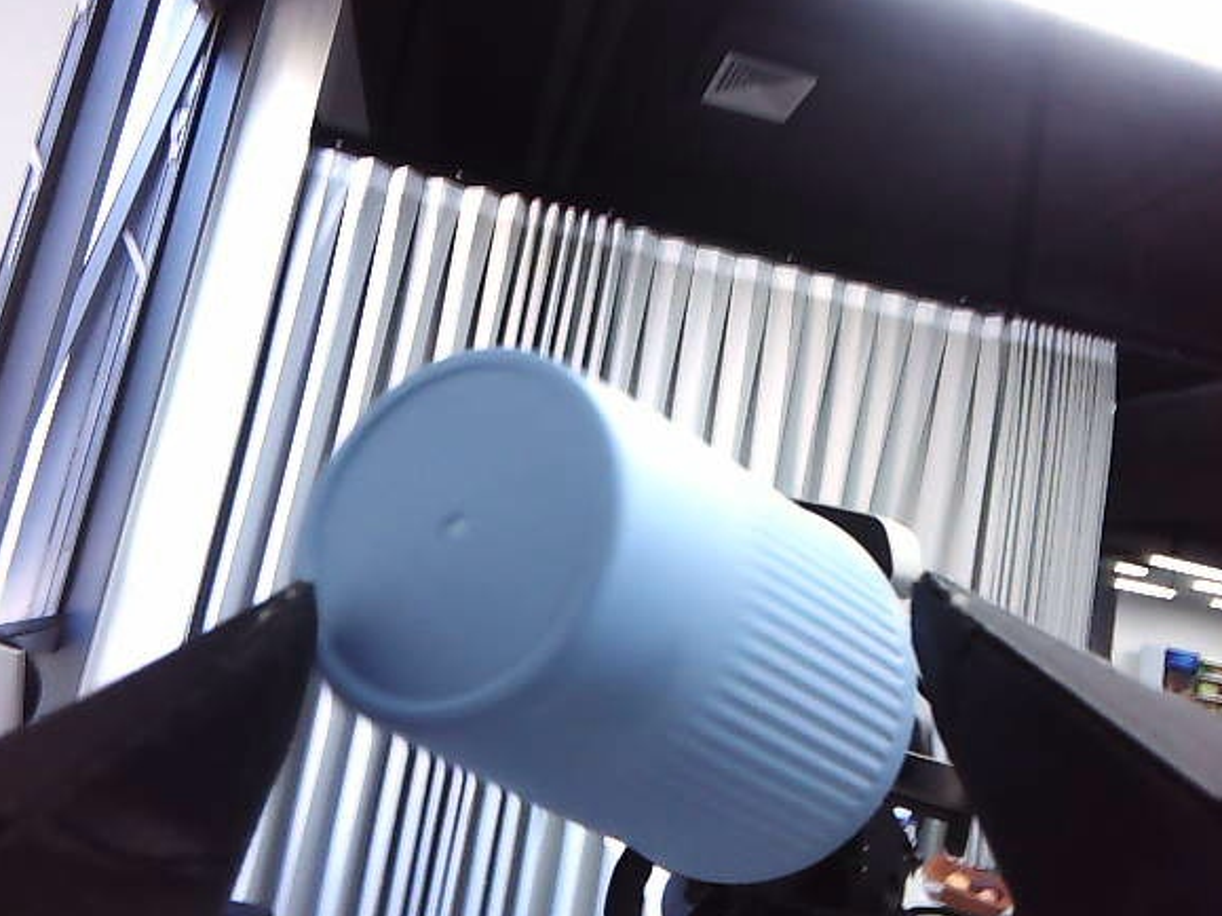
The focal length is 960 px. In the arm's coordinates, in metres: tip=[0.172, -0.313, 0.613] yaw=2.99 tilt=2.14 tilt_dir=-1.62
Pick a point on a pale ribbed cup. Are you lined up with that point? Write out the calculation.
Pale ribbed cup: pixel (621, 623)
Where the gripper would land if lowered straight down: (593, 764)
Error right in the picture ≈ 0.001 m
Error up in the picture ≈ -0.015 m (measured parallel to the ground, though from here the point appears above the landing spot)
Picture right, in the arm's axes = (cos(yaw), sin(yaw)) = (cos(2.99), sin(2.99)) = (-0.989, 0.151)
Picture up, in the arm's axes = (-sin(yaw), cos(yaw)) = (-0.151, -0.989)
Move = error right * picture right + error up * picture up = 0.001 * (-0.989, 0.151) + (-0.015) * (-0.151, -0.989) = (0.001, 0.015) m
Target = tip + move = (0.172, -0.313) + (0.001, 0.015) = (0.173, -0.298) m
Distance to move = sqrt(0.001^2 + 0.015^2) = 0.015 m
Lined up (within 0.02 m)? 0.015 < 0.02, so yes
